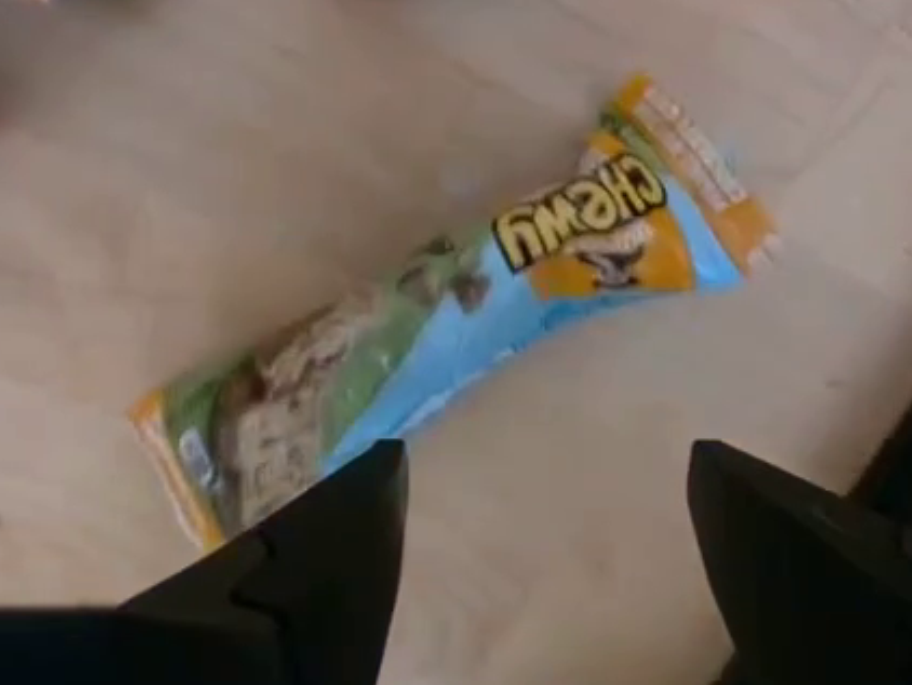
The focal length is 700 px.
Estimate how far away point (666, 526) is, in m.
0.175
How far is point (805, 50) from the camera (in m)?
0.139
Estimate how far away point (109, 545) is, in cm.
15.5
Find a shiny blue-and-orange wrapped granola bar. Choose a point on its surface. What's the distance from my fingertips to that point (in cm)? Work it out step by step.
Where the fingertips would meet: pixel (549, 465), depth ≈ 10.9 cm
Shiny blue-and-orange wrapped granola bar: pixel (459, 312), depth ≈ 13.4 cm
Forward = object depth - fingertip depth = 13.4 - 10.9 = 2.5 cm
Right of the fingertips ≈ -1.5 cm
Down from the fingertips ≈ -2.5 cm
Total distance = √(forward² + right² + down²) = √(2.5² + (-1.5)² + (-2.5)²) = 3.8 cm
